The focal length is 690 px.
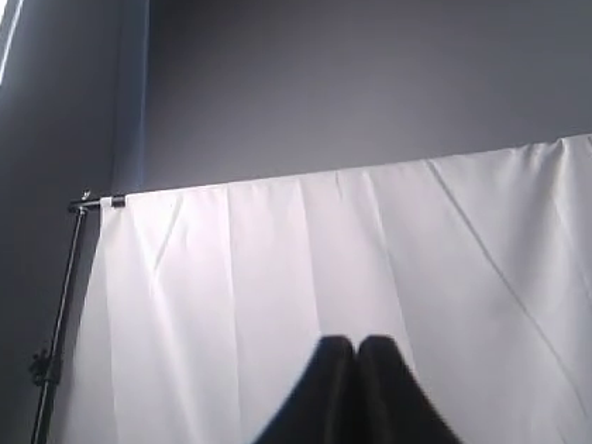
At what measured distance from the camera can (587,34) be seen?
4.020 ft

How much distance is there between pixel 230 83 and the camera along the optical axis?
1433mm

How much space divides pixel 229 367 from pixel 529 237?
0.386 metres

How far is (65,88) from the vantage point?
119.7 centimetres

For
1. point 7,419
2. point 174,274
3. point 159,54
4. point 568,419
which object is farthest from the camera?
point 159,54

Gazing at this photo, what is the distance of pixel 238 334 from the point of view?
84.3cm

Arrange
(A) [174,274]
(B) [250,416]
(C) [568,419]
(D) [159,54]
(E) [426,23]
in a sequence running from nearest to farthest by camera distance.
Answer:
(C) [568,419] → (B) [250,416] → (A) [174,274] → (E) [426,23] → (D) [159,54]

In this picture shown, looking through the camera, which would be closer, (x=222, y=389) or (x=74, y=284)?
(x=222, y=389)

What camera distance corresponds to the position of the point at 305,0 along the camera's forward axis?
1.445 m

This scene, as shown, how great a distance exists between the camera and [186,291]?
2.884 feet

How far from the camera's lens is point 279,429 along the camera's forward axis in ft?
0.282

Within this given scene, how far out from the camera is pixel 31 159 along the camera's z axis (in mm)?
1072

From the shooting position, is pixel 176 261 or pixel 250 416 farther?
pixel 176 261

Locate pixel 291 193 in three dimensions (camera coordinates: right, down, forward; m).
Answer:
(-0.006, -0.036, 0.879)

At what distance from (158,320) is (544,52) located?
839mm

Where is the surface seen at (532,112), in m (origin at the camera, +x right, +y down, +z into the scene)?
(0.419, -0.195, 1.200)

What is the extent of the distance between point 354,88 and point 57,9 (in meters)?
0.537

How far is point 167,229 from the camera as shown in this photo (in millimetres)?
917

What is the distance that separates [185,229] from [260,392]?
9.18 inches

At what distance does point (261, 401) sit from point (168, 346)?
0.448 ft

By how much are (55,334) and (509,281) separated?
0.585 meters

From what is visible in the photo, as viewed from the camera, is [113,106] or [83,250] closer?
[83,250]

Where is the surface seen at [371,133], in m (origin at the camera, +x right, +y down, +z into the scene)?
(0.141, -0.166, 1.284)
